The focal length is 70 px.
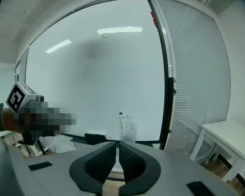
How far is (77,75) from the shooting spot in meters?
0.327

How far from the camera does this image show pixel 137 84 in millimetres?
305

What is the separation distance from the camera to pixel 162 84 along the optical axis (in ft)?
0.967

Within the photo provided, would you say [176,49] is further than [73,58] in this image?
Yes

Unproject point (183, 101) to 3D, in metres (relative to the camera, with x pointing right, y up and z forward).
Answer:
(0.568, -0.018, 0.569)

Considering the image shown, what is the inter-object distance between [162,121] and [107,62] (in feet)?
1.212

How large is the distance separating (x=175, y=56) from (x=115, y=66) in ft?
1.993

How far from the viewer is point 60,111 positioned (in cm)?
36.0

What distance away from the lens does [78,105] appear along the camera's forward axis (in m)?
0.342

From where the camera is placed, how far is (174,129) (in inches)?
24.26

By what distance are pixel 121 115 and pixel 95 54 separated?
12.35 inches

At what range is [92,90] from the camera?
0.327m

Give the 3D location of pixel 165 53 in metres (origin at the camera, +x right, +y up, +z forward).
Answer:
(0.192, 0.203, 0.278)

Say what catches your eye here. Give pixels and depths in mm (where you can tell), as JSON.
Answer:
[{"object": "clear cup", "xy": [129, 130]}, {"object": "marker", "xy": [121, 118], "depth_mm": 325}, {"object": "dark eraser", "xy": [94, 138], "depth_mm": 325}]

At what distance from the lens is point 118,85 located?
0.314 m

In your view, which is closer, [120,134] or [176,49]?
[120,134]

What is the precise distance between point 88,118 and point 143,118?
0.277 m

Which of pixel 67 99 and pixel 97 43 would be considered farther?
pixel 67 99
